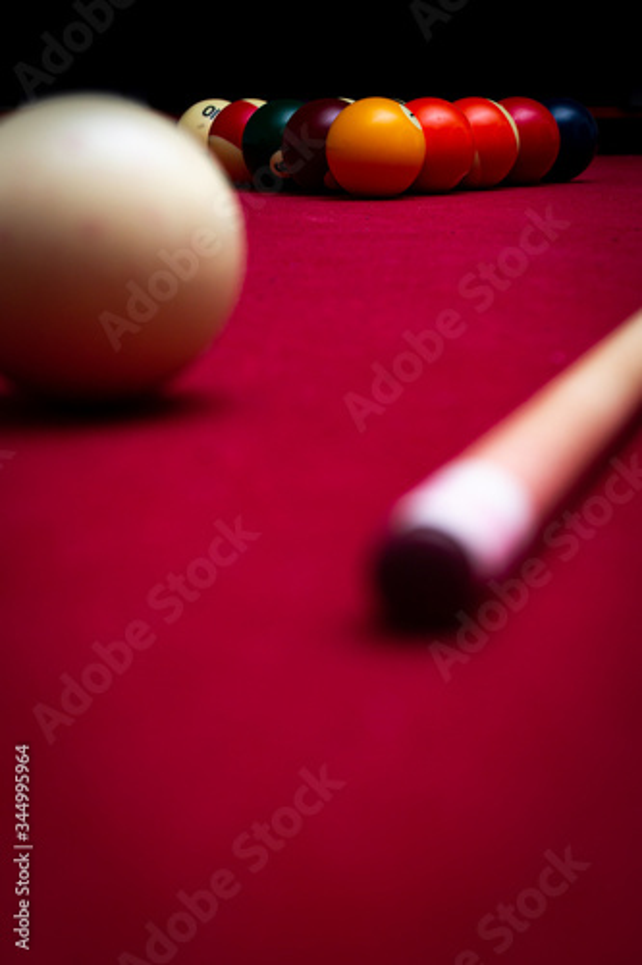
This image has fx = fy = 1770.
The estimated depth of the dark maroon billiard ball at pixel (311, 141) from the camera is 1.093 metres.
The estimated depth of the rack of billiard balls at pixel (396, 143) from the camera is 1.041 metres.
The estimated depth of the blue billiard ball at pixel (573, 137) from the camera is 1.164 metres.
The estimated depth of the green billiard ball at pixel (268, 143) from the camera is 1.129 metres.
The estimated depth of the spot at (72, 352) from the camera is 0.614 metres.
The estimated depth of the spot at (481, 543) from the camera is 0.525 metres.
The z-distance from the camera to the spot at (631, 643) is 0.536 metres.
